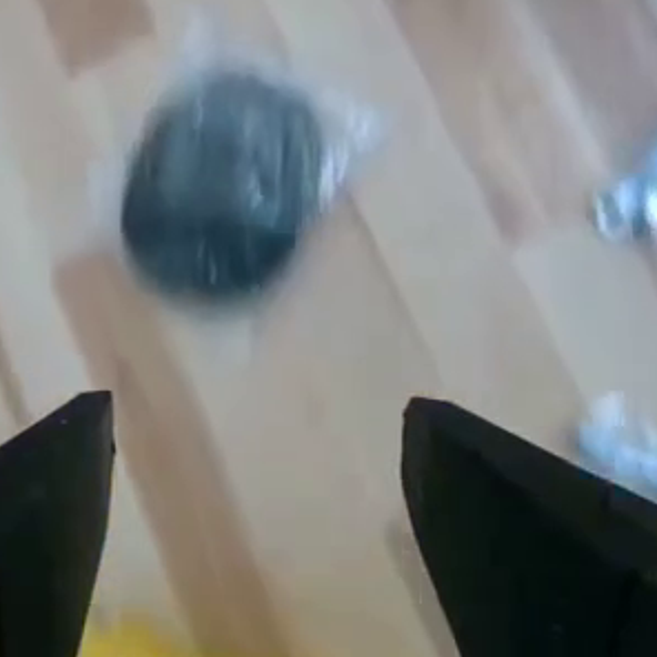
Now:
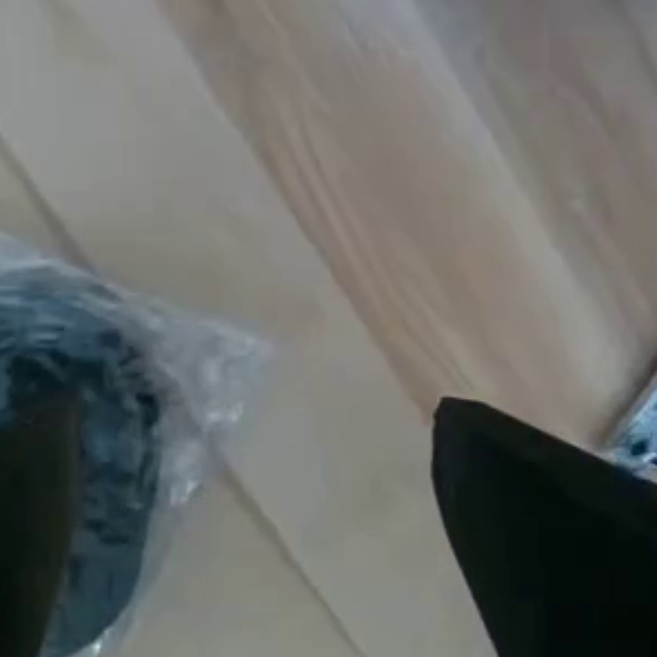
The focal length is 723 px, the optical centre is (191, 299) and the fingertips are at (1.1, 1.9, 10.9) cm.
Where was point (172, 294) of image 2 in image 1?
[339, 89]
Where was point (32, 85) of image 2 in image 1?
out of view
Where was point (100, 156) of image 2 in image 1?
[314, 19]
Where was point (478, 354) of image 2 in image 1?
[515, 144]
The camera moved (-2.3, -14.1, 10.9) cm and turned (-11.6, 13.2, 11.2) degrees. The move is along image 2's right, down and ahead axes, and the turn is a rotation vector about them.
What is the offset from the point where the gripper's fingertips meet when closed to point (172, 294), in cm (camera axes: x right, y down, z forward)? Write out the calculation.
In image 1: (339, 89)
Lens distortion: small
Corrected for the turn = (339, 89) rotated by (11.6, -13.2, -11.2) degrees = (115, -88)
Disparity in y = -88 - 294 = -382 px
Pixels from centre = -88 - 299 = -387 px
Depth = (focal length × move down - pixels from centre × move ahead) / disparity = (723 × (-14.1) - (-387) × 10.9) / (-382) = (-10194.3 - (-4218.3)) / (-382) = -5976 / (-382) = 15.6 cm
Right of the camera = (x - centre x) × depth / focal length = (172 - 191) × 15.6 / 723 = -0.4 cm
Down from the camera = (y - centre y) × depth / focal length = (294 - 299) × 15.6 / 723 = -0.1 cm
From the fingertips = (right, down, depth) - fingertips = (-0.4, -0.1, 15.6) - (1.1, 1.9, 10.9) = (-1.5, -2.0, 4.7) cm
Between the fingers? no
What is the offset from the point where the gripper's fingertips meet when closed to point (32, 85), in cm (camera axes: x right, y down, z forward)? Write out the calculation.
In image 1: out of view, so can't triangulate
Estimated depth ≈ 15.4 cm
Right of the camera = (x - centre x) × depth / focal length = (32 - 191) × 15.4 / 723 = -3.4 cm
Down from the camera = (y - centre y) × depth / focal length = (85 - 299) × 15.4 / 723 = -4.6 cm
From the fingertips = (right, down, depth) - fingertips = (-3.4, -4.6, 15.4) - (1.1, 1.9, 10.9) = (-4.5, -6.5, 4.5) cm
Between the fingers? no
